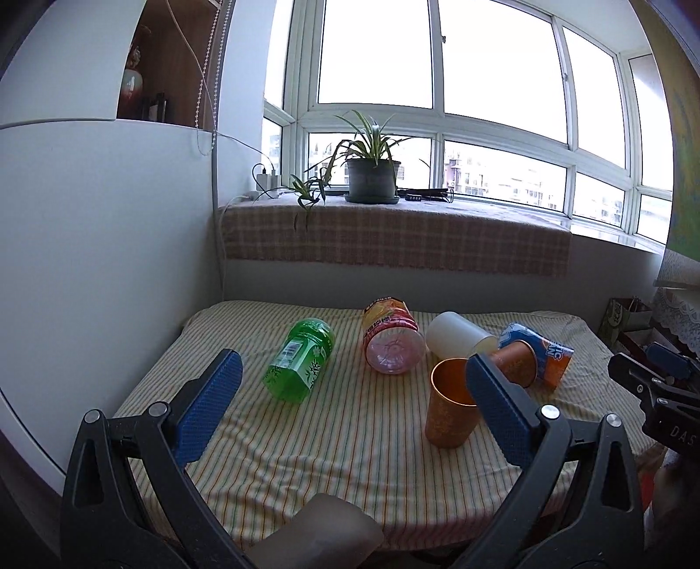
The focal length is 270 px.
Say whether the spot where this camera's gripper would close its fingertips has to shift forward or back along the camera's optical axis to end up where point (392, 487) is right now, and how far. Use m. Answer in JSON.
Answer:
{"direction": "forward", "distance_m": 0.064}

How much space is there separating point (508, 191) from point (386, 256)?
1.103 metres

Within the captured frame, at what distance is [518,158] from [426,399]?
144.5 centimetres

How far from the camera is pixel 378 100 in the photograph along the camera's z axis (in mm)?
1137

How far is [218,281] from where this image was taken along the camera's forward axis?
64.7 centimetres

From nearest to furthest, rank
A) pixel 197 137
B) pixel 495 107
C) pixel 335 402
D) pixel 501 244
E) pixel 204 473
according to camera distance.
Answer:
pixel 204 473
pixel 335 402
pixel 197 137
pixel 501 244
pixel 495 107

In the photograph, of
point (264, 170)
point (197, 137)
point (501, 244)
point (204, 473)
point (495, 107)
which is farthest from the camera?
point (495, 107)

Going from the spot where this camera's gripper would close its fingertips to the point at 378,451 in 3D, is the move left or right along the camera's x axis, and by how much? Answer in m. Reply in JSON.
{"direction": "right", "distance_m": 0.028}

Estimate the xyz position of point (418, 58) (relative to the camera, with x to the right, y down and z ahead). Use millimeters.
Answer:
(344, -1127, 1018)

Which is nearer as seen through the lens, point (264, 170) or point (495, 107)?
point (264, 170)

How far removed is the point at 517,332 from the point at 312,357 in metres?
0.301

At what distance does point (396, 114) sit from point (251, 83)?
2.486 ft

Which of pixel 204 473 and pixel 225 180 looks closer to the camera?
pixel 204 473

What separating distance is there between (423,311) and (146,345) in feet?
2.000

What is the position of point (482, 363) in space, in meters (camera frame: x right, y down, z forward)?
(0.049, 0.032, 0.090)

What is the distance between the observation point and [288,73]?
1.030 metres

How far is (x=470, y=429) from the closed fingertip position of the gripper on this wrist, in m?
0.189

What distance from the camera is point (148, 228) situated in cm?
37.7

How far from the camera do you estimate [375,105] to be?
3.706ft

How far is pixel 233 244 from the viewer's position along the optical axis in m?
0.623

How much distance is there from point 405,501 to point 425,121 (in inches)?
55.00

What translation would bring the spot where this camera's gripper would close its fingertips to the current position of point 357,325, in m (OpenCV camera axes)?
(0.011, 0.052, 0.353)

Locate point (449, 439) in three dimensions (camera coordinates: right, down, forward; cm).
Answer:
(10.0, 16.5, 22.7)

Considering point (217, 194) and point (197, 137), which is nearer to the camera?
point (197, 137)

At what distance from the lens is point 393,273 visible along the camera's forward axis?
61.8 cm

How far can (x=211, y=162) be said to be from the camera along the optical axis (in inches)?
21.54

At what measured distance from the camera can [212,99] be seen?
0.473m
